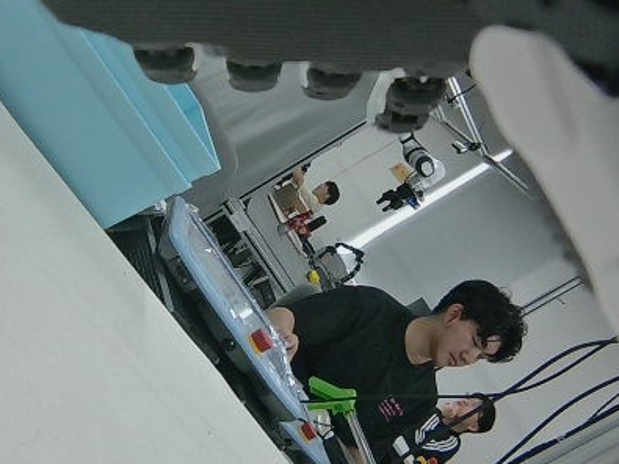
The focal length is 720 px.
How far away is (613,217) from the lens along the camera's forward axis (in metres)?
0.08

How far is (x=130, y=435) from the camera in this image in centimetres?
46.9

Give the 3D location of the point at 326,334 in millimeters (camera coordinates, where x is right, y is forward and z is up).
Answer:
(45, 1946, -275)

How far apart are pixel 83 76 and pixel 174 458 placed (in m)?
0.31

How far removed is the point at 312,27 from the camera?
93mm

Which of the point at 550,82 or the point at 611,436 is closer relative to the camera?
the point at 550,82

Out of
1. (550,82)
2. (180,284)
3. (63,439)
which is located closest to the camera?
(550,82)

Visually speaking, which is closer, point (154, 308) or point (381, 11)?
point (381, 11)

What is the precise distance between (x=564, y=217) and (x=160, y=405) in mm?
502

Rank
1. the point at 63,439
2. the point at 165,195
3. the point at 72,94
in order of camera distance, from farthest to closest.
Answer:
the point at 165,195 → the point at 72,94 → the point at 63,439

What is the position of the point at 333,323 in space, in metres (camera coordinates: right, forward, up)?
(0.062, 1.950, -0.246)

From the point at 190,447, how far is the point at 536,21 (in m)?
0.53

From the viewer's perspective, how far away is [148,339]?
0.60 meters

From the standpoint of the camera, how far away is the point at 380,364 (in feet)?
6.52

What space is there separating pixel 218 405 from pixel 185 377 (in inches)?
2.46

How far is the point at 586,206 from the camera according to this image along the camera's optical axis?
82 mm

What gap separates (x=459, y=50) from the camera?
96mm

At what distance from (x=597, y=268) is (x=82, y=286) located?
487 millimetres

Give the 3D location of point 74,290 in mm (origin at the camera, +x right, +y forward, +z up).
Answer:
(-169, 511, -42)

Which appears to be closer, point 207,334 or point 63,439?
point 63,439

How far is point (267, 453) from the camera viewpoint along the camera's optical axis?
757 millimetres

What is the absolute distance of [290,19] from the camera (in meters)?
0.09

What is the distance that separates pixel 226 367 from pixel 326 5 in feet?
2.71
